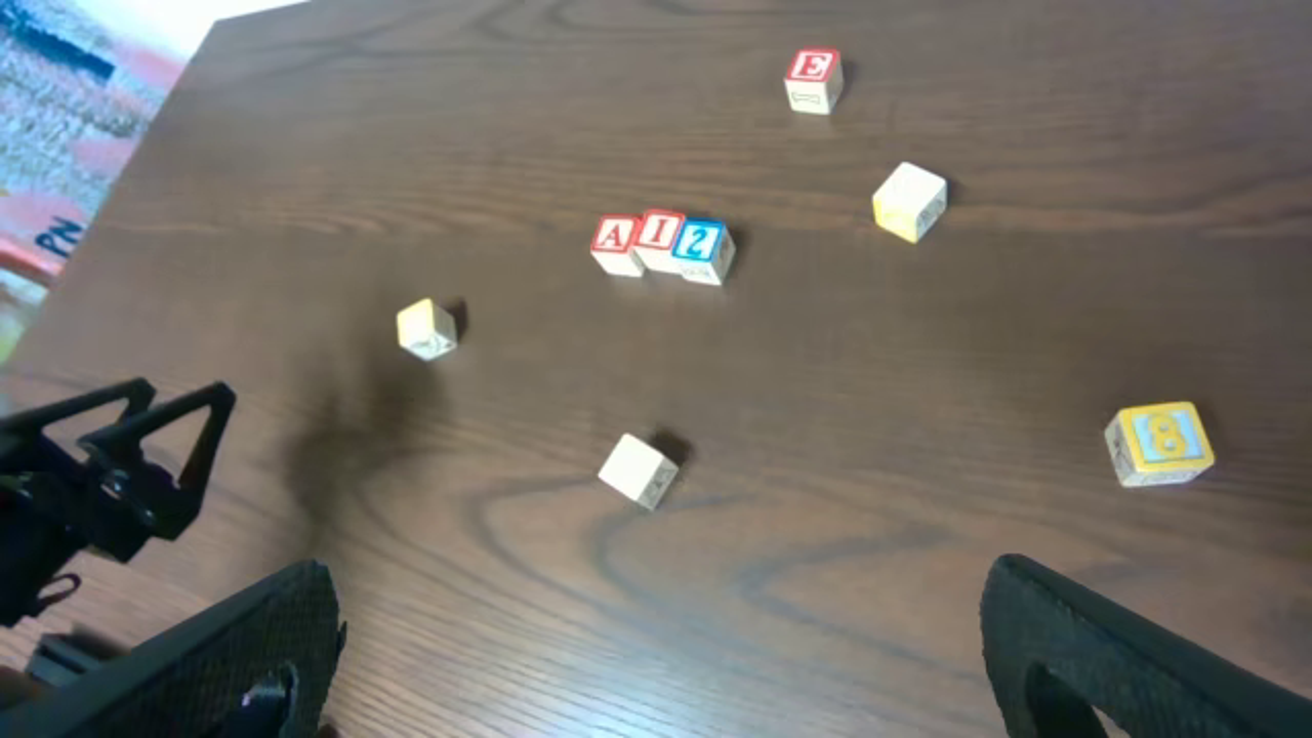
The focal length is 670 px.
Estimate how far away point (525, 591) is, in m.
0.41
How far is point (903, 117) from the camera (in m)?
0.45
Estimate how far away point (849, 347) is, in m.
0.40
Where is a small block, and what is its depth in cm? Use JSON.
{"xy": [425, 324], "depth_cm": 48.9}
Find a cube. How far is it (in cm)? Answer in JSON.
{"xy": [640, 472], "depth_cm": 38.0}
